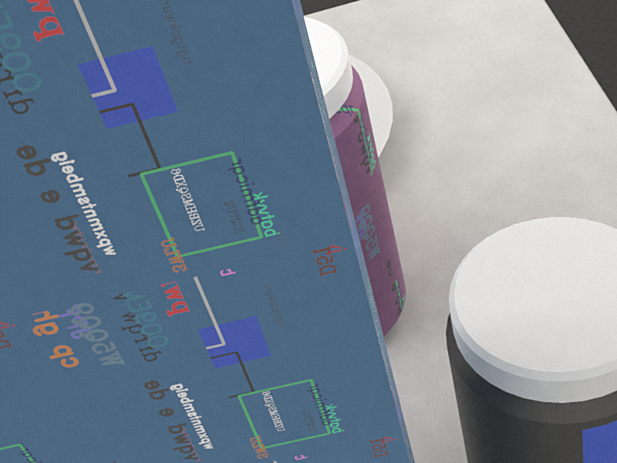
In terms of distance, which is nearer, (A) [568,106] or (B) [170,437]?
(B) [170,437]

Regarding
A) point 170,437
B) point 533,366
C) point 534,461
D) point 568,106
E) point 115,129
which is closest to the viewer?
point 115,129

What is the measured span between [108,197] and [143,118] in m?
0.020

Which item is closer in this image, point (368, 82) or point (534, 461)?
point (534, 461)

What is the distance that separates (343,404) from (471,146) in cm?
32.8

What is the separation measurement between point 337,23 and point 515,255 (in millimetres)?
362

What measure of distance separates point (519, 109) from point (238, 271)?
1.268 ft

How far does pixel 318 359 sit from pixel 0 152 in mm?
89

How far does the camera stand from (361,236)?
0.419 meters

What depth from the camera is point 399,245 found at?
20.14 inches

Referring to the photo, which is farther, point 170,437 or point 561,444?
point 561,444

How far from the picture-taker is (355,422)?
253 millimetres

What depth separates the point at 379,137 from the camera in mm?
544

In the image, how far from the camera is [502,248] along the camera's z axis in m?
0.338

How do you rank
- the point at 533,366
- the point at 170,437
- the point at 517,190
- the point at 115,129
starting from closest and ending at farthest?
the point at 115,129 < the point at 170,437 < the point at 533,366 < the point at 517,190

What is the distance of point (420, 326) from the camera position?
1.550 ft

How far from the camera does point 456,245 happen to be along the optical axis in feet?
1.650

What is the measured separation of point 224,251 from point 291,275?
1.6 cm

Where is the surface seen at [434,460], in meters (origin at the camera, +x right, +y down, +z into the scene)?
(0.053, 0.096, 0.421)

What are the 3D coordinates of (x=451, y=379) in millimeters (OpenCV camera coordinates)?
(64, 66, 448)

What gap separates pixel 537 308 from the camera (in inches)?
12.50

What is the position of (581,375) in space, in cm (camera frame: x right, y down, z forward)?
(8.1, 4.3, 29.8)

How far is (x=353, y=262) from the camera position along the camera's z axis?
0.697 feet
